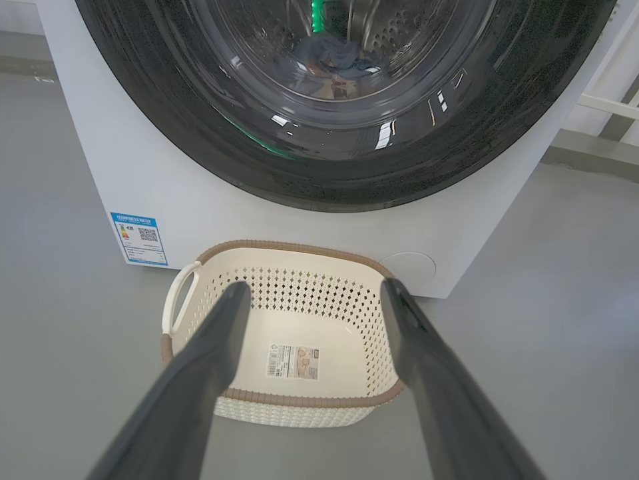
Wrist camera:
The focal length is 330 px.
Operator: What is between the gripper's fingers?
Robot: It is a cream plastic basket with a brown rim.
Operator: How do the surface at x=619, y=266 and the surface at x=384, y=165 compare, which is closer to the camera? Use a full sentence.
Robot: In the depth comparison of the surface at x=619, y=266 and the surface at x=384, y=165, the closer one is the surface at x=384, y=165.
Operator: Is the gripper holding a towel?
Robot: No, there is no towel between the gripper's fingers.
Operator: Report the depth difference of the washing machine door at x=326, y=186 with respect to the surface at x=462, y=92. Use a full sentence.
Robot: Behind the surface at x=462, y=92, at a greater camera distance, sits the washing machine door at x=326, y=186, by 6 centimeters.
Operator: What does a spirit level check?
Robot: It checks whether a surface is perfectly horizontal or vertical.
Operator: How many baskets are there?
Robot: There is one basket.
